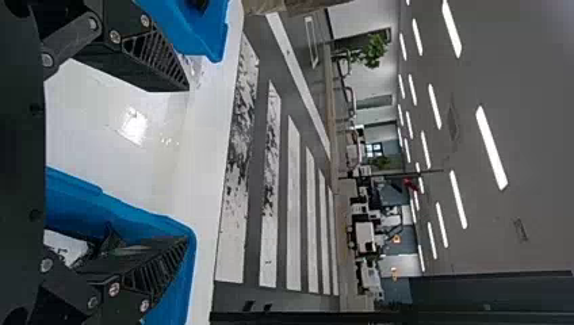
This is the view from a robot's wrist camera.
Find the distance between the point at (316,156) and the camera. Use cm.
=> Looks like 555.5 cm.
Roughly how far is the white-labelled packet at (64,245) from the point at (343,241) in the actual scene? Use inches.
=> About 290.2 in, straight-line.
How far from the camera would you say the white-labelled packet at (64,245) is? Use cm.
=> Depth: 26.3 cm.
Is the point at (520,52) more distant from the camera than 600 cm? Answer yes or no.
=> no
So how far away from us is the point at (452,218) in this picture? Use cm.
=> Approximately 680.5 cm.
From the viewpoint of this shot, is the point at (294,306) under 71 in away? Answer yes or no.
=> no
